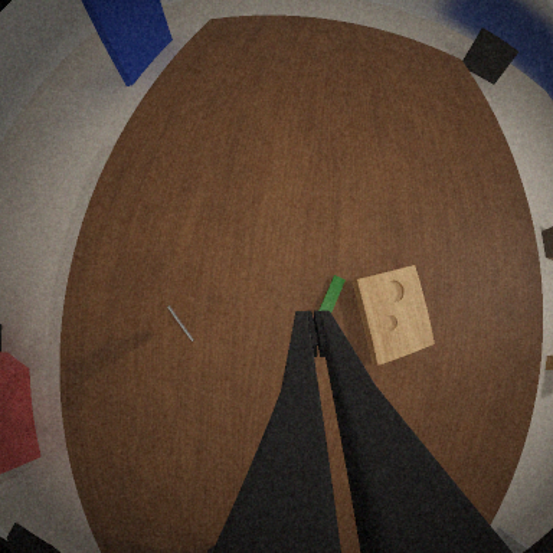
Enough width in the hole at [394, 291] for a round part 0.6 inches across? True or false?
true
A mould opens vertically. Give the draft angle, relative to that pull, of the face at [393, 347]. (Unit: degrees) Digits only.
90
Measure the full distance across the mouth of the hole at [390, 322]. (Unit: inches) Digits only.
0.6
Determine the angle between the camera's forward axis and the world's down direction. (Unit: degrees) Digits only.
11
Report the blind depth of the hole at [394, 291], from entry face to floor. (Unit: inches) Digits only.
0.2
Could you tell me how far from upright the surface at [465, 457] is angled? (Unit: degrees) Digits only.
90
